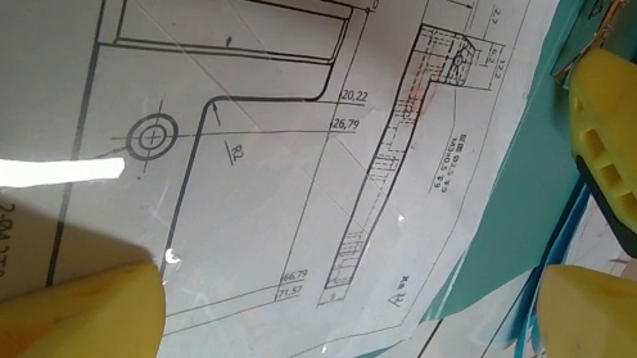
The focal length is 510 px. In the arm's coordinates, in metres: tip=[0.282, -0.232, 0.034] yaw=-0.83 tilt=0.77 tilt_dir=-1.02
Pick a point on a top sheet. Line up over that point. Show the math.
Top sheet: at (254, 49)
Going straight down, the gripper lands at: (270, 218)
Gap right in the picture: about 0.000 m
Gap up in the picture: about 0.040 m
Picture right, in the arm's axes = (cos(yaw), sin(yaw)) = (cos(-0.83), sin(-0.83)) = (0.675, -0.738)
Picture up, in the arm's axes = (-sin(yaw), cos(yaw)) = (0.738, 0.675)
Move = gap right * picture right + gap up * picture up = 0.000 * (0.675, -0.738) + 0.040 * (0.738, 0.675) = (0.030, 0.027) m
Target = tip + move = (0.282, -0.232) + (0.030, 0.027) = (0.312, -0.205) m
Distance to move = sqrt(0.030^2 + 0.027^2) = 0.040 m
Lined up already (within 0.02 m)? 0.040 >= 0.02, so no
